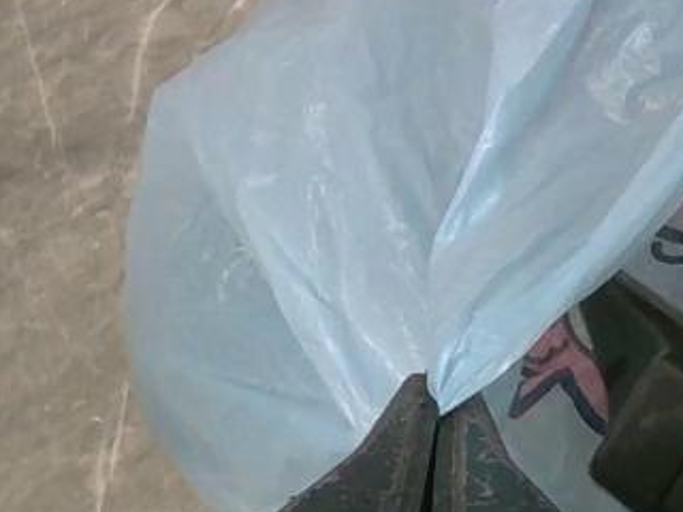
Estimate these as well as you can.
shallower of the spot at pixel x=163, y=472 and the spot at pixel x=530, y=248 - The spot at pixel x=530, y=248
range to the spot at pixel x=45, y=210 - 38.8 centimetres
camera-to-spot at pixel x=26, y=116 distance - 39.9 centimetres
